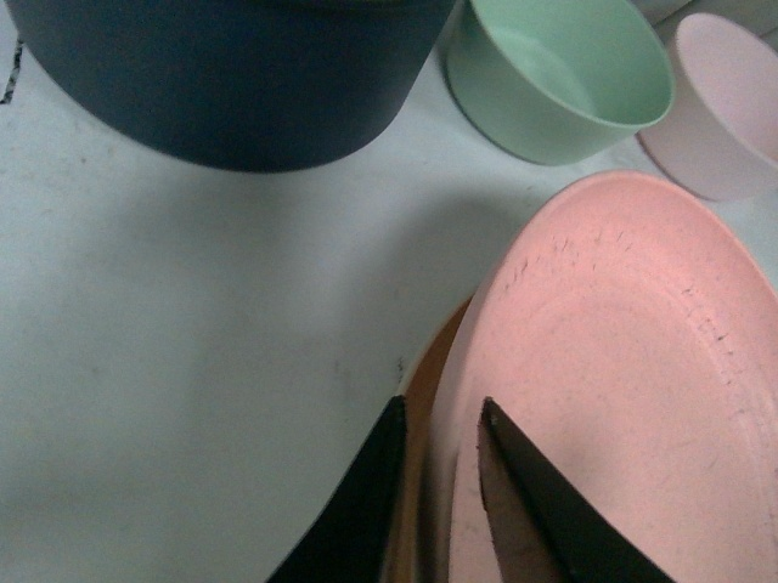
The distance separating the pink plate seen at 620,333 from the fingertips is 0.11 metres.
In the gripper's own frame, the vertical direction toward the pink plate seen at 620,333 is down.
